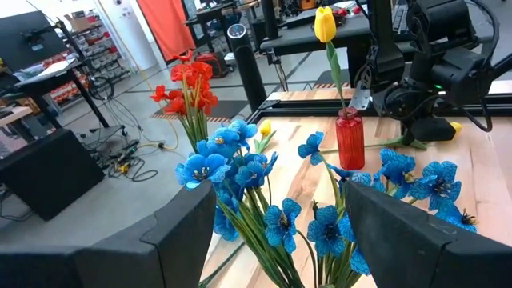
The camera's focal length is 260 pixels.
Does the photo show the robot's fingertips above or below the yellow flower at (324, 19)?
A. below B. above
A
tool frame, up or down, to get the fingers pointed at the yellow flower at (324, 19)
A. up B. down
A
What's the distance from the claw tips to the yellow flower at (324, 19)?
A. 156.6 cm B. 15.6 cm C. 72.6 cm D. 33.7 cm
D
